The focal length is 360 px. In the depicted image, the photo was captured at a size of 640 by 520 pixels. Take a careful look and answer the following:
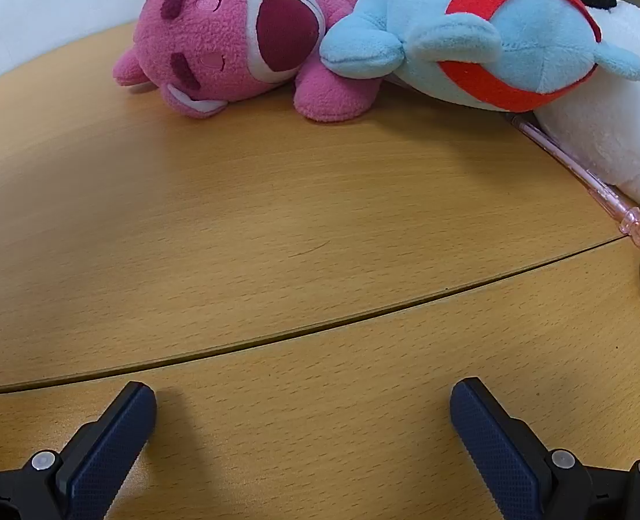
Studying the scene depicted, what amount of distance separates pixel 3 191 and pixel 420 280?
28.5 cm

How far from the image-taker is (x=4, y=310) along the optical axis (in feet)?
0.399

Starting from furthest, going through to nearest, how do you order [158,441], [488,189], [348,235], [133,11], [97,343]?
[133,11] > [488,189] > [348,235] > [97,343] > [158,441]

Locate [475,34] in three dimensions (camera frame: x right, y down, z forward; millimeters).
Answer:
(61, -88, 109)

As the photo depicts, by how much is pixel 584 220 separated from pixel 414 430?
16.9cm

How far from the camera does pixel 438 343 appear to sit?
0.123 metres

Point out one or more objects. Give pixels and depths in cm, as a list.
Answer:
- pink pen [584,173]: 19.2 cm
- pink plush bear [238,40]: 17.6 cm

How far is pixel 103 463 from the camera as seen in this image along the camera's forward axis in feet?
0.212

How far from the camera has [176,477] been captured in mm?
89

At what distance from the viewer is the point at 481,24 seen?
4.17 inches

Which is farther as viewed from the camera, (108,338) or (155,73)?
(155,73)

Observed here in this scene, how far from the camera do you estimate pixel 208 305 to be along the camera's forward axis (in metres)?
0.130

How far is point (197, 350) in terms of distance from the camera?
0.387 ft

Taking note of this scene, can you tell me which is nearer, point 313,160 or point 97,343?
point 97,343

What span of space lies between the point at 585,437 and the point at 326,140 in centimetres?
20.2

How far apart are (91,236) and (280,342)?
0.373ft

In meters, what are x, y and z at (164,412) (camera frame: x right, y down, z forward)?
(-0.052, 0.051, 0.103)

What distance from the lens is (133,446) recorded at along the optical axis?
0.268 ft
